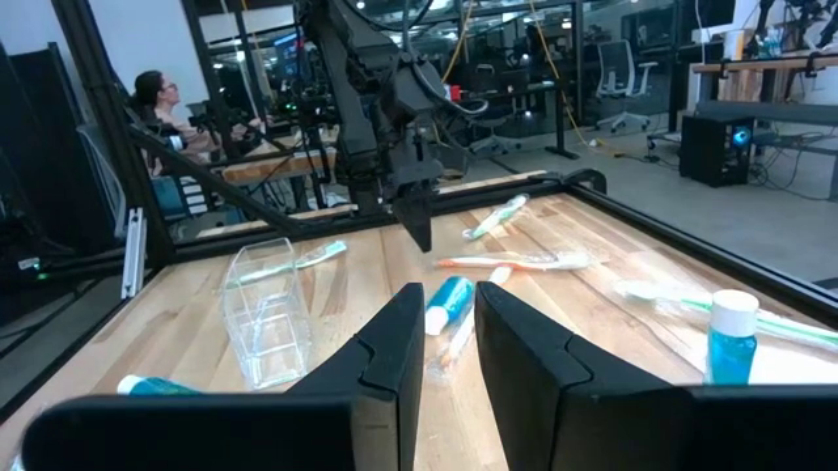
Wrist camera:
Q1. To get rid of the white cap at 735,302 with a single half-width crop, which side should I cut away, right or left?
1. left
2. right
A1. 2.

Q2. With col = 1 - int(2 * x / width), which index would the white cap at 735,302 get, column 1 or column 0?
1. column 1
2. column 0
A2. 2.

